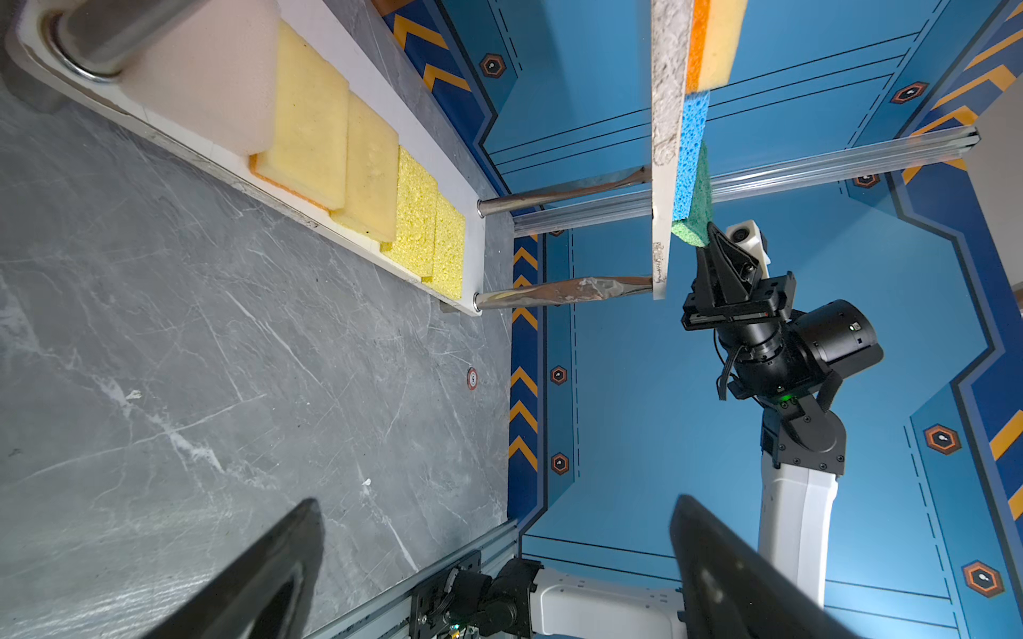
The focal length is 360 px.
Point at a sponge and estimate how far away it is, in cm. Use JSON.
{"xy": [410, 249], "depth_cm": 40.6}
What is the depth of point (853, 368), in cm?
37.9
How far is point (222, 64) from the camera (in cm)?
22.3
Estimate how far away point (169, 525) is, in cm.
25.5
